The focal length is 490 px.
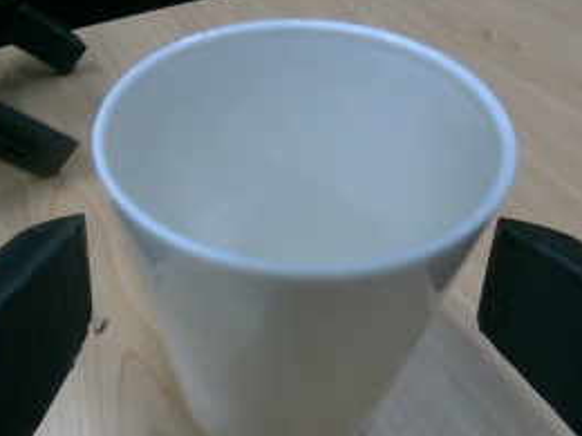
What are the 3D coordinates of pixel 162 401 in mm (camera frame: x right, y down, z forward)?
(-42, 59, 153)

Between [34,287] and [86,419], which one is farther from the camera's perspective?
[86,419]

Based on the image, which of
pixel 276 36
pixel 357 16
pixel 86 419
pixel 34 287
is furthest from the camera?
pixel 357 16

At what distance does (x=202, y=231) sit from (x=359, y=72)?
0.058 metres

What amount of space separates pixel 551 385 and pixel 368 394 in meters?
0.042

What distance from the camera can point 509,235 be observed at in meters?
0.090

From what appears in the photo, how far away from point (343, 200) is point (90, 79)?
212mm

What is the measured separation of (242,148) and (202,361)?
5.7cm

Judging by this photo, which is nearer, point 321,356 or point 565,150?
point 321,356

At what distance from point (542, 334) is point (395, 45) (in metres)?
0.067

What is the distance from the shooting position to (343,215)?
0.139m

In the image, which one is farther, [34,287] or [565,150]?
[565,150]

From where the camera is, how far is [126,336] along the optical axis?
0.549 feet

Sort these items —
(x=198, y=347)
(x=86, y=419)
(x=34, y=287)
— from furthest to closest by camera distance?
(x=86, y=419) → (x=198, y=347) → (x=34, y=287)

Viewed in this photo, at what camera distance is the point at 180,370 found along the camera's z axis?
0.397 ft

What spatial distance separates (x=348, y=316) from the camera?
7.9cm

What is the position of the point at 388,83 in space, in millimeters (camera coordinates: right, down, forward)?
(22, -31, 117)

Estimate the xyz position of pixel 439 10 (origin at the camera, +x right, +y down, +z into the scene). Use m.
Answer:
(0.102, -0.145, 0.351)

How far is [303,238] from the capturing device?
0.146 meters

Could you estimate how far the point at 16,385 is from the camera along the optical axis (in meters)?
0.064

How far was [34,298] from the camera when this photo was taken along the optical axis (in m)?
0.068

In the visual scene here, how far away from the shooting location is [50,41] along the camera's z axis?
0.266 metres

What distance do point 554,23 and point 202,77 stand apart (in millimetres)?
312
